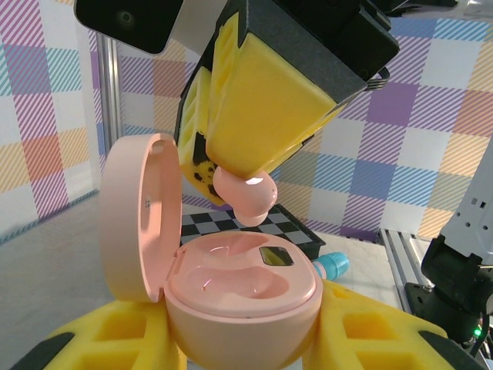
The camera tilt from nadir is 68°.
